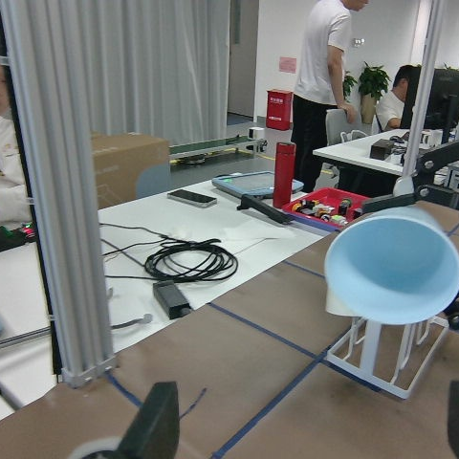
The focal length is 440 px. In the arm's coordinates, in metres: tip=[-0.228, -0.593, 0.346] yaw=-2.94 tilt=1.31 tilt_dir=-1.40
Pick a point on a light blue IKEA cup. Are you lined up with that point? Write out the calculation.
Light blue IKEA cup: at (392, 267)
Where the gripper would land if lowered vertically: below the picture
Gap right in the picture ≈ 0.069 m
Gap up in the picture ≈ 0.161 m
Picture right, in the arm's axes = (cos(yaw), sin(yaw)) = (cos(-2.94), sin(-2.94)) = (-0.980, -0.200)
Picture up, in the arm's axes = (-sin(yaw), cos(yaw)) = (0.200, -0.980)
Move = gap right × picture right + gap up × picture up = 0.069 × (-0.980, -0.200) + 0.161 × (0.200, -0.980) = (-0.035, -0.172) m
Goal = tip + move = (-0.228, -0.593) + (-0.035, -0.172) = (-0.263, -0.765) m
Distance to move = √((-0.035)² + (-0.172)²) = 0.176 m
Lined up (within 0.02 m)? 0.176 ≥ 0.02, so no
